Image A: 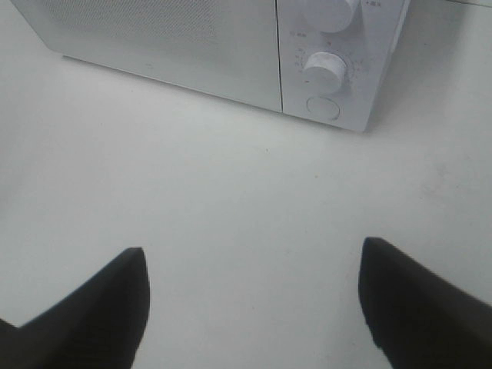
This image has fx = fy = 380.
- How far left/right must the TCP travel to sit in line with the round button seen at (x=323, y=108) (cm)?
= 8.7 right
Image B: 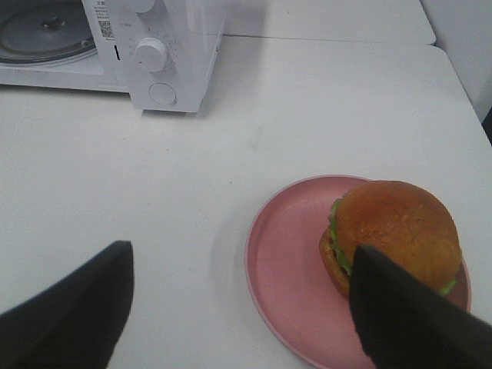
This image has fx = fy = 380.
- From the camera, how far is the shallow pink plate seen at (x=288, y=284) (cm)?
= 36.2
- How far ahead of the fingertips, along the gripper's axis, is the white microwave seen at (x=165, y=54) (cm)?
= 37.6
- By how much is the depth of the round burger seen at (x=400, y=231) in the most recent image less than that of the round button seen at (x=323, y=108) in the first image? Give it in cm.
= 11.0
